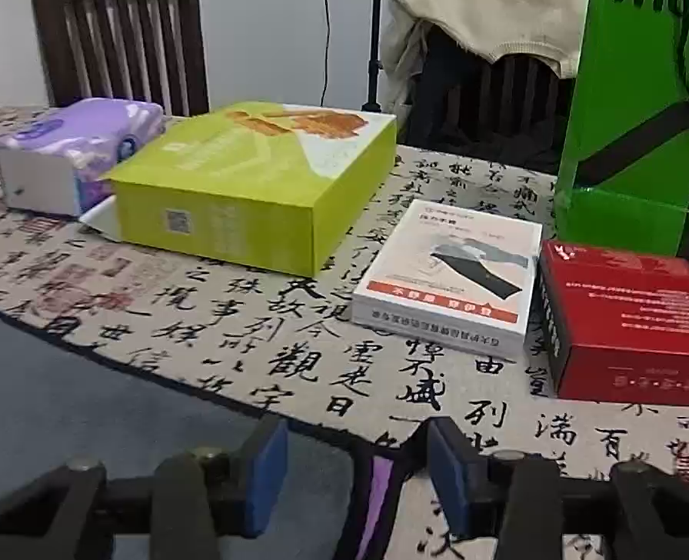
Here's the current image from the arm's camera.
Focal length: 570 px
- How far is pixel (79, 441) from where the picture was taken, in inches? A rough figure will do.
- 9 in
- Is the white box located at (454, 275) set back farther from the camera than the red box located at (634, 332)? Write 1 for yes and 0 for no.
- 1
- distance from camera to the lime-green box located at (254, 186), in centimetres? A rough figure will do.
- 35 cm
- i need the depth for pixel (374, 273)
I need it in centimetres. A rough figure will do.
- 33 cm
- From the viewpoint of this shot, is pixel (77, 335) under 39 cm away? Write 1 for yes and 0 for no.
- 1
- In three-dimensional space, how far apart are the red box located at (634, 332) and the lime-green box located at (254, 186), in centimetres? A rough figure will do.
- 24 cm
